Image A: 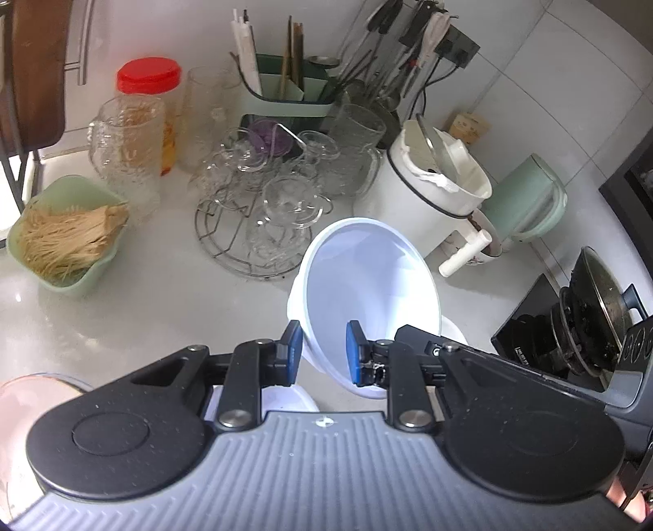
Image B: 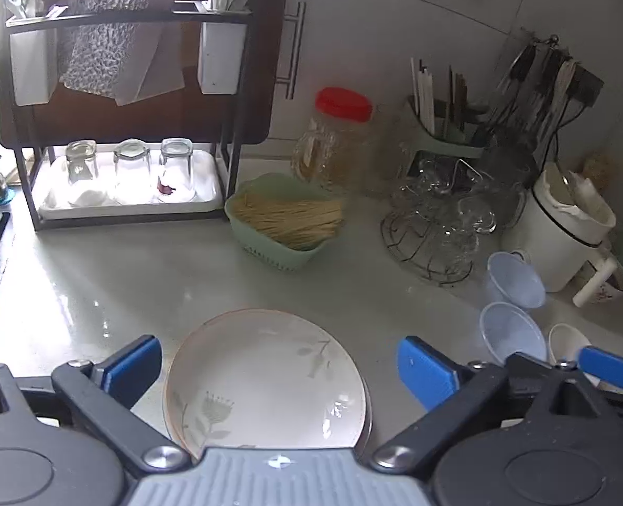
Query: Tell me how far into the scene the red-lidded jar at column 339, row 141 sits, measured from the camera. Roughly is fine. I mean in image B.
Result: 55 cm
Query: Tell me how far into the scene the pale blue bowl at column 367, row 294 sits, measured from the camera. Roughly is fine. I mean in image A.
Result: 22 cm
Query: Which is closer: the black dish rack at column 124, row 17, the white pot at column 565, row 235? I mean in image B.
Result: the black dish rack
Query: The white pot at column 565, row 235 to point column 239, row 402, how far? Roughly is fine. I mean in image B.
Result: 56 cm
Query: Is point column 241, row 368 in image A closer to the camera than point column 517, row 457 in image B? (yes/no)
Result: no
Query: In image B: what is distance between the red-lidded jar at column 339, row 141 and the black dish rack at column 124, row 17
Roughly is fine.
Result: 34 cm
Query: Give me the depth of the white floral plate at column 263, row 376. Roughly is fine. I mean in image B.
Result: 40 cm
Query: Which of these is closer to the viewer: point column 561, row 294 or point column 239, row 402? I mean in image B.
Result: point column 239, row 402
